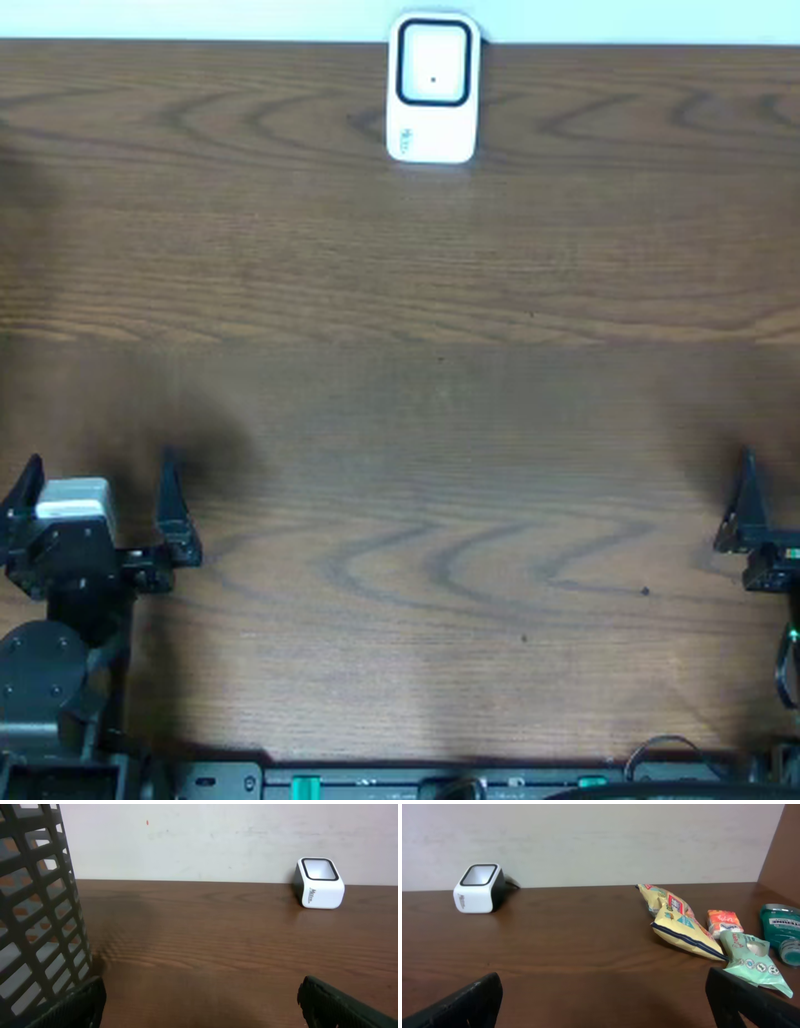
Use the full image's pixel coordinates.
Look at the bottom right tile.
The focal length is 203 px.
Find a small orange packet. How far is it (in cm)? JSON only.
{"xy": [724, 921], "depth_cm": 39.2}
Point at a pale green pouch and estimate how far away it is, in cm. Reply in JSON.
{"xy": [751, 961], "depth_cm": 29.2}
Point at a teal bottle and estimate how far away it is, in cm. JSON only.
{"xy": [781, 933], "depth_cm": 35.0}
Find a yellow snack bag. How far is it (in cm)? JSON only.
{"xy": [679, 922], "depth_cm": 32.2}
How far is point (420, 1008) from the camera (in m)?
0.26
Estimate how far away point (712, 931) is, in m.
0.38
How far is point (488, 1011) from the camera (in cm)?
7.9
